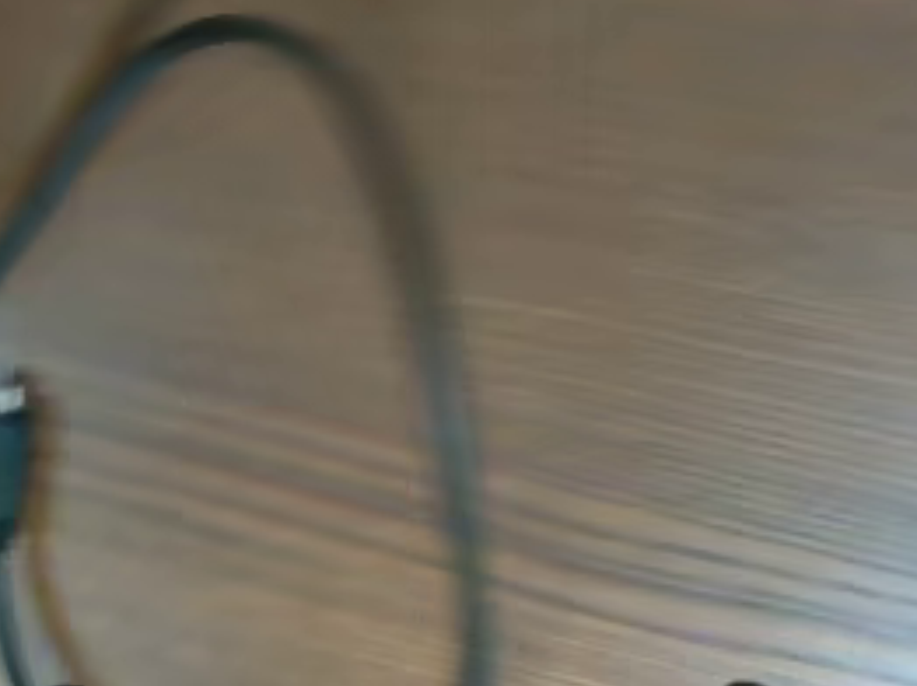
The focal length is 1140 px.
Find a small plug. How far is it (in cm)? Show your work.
Pixel: (5, 404)
Edges: (1, 383), (1, 551)
Apparent span = 551 - 383 = 168 px
Physical span ≈ 4.7 cm
Distance = focal length * physical span / apparent span = 1140 * 4.7 / 168 = 31.9 cm
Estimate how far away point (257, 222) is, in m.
0.266
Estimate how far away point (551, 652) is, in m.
0.270
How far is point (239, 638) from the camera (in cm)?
29.5
